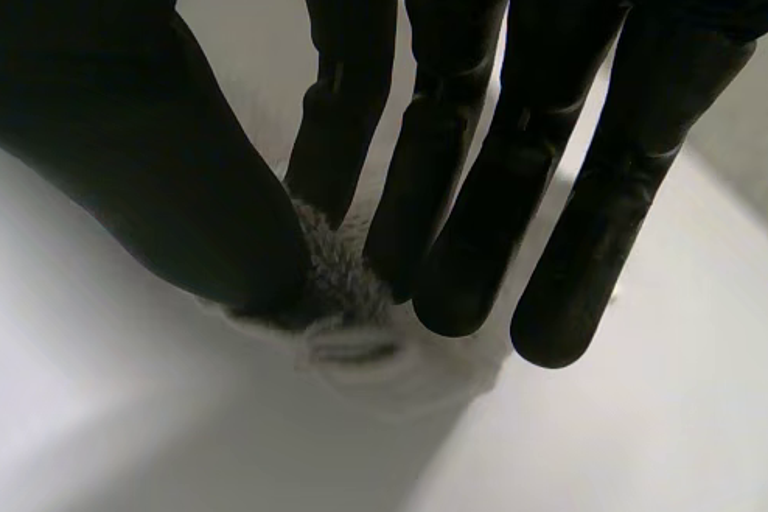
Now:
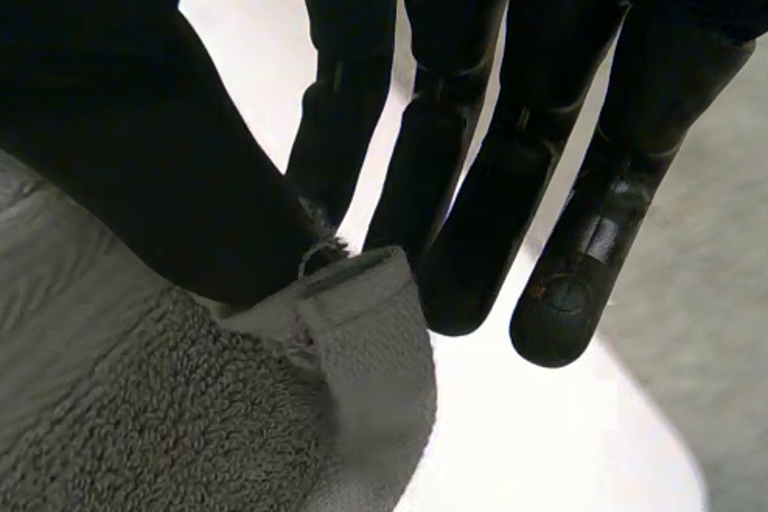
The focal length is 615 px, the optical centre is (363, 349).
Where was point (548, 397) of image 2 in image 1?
[742, 308]
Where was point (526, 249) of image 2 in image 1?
[706, 175]
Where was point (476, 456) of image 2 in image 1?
[684, 355]
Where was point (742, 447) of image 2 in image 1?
out of view
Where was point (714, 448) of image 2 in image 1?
out of view
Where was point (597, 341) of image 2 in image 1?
out of view
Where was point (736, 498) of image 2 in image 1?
out of view
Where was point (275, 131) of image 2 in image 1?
hidden
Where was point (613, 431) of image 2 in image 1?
out of view
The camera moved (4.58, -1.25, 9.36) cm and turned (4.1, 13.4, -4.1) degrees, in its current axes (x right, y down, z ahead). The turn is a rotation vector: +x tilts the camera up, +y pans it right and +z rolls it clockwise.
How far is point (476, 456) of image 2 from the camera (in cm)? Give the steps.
In image 1: (684, 355)
Lens distortion: small
Without the rotation = (684, 355) rotated by (-4.1, -13.4, 4.1) degrees = (517, 413)
Shift in y = 413 - 456 = -43 px
Pixels from centre = 413 - 349 = 64 px
Depth = (focal length · move down - pixels from centre · move ahead) / shift = (615 · (-1.25) - 64 · 9.36) / (-43) = (-768.75 - 599.04) / (-43) = -1367.79 / (-43) = 31.8 cm
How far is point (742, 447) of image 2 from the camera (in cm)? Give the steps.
In image 1: out of view, so can't triangulate
Depth ≈ 58.9 cm
